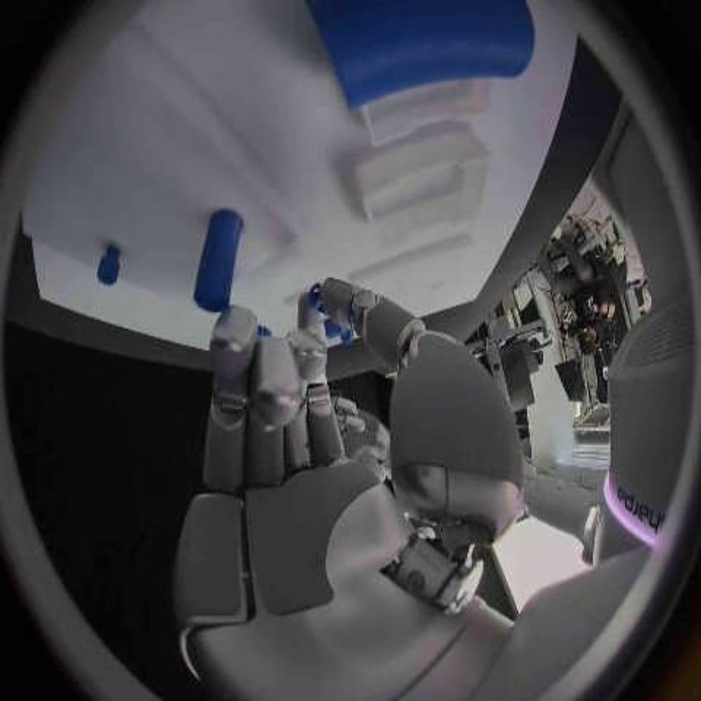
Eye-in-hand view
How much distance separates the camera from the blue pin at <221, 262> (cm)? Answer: ~6.9 cm.
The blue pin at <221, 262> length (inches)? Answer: ~1.6 in.
